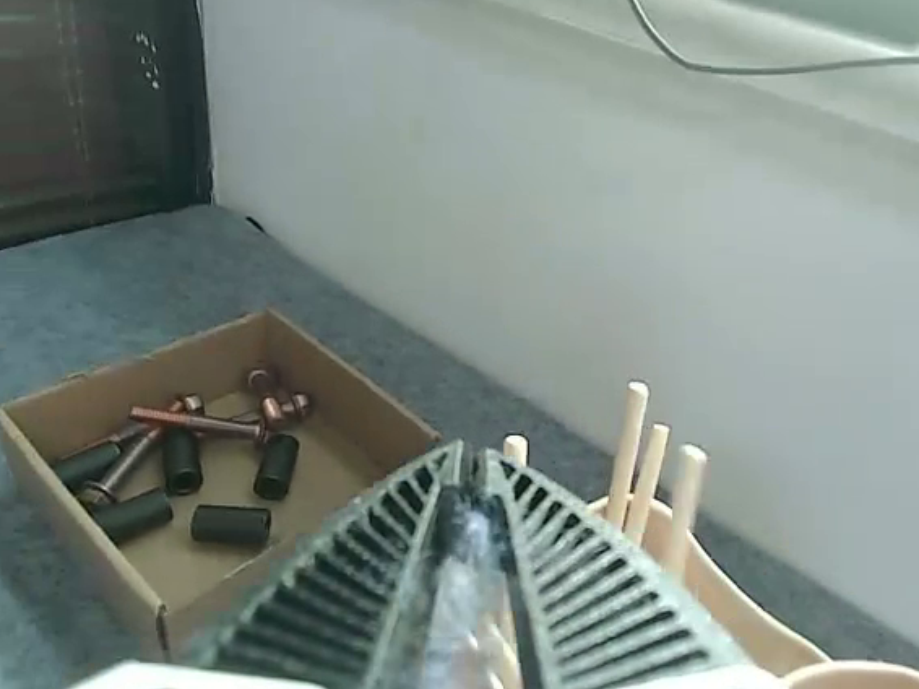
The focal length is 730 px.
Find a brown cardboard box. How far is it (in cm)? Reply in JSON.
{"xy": [358, 426], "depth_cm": 42.2}
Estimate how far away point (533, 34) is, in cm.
40.4
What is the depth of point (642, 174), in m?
0.393
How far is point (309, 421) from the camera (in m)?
0.445
